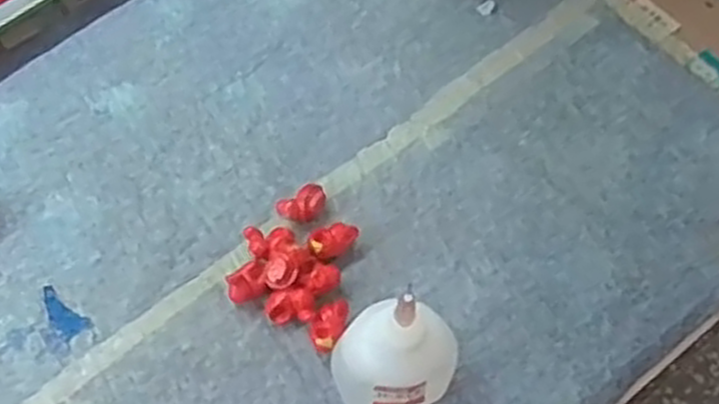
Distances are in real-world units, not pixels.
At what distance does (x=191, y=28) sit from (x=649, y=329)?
0.816 ft

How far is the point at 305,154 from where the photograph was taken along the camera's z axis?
0.36 metres

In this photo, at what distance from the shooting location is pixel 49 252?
34.1 cm

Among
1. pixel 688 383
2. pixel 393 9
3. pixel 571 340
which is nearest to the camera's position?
pixel 571 340

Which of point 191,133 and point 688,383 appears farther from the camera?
point 688,383

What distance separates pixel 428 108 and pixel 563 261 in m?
0.09

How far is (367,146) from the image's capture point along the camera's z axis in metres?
0.37

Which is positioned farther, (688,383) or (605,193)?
(688,383)

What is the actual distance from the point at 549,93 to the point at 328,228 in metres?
0.12

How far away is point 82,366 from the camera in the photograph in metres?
0.32

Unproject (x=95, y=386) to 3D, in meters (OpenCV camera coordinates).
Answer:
(-0.107, 0.075, 0.318)

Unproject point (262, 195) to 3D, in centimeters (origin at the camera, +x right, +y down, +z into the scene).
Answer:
(-4.3, -0.3, 35.4)

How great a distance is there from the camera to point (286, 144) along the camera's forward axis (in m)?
0.37

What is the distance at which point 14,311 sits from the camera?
0.33 meters

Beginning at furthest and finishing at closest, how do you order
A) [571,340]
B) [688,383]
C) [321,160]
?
[688,383]
[321,160]
[571,340]

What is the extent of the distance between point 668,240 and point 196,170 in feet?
0.67

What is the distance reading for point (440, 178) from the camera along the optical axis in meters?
0.36

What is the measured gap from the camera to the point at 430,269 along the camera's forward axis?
1.126ft

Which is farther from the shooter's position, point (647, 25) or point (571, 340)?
point (647, 25)

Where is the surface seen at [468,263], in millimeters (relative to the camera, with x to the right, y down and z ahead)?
(45, 26, 344)

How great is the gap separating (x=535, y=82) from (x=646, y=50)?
0.06 metres

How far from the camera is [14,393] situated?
1.033ft

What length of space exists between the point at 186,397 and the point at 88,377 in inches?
1.63
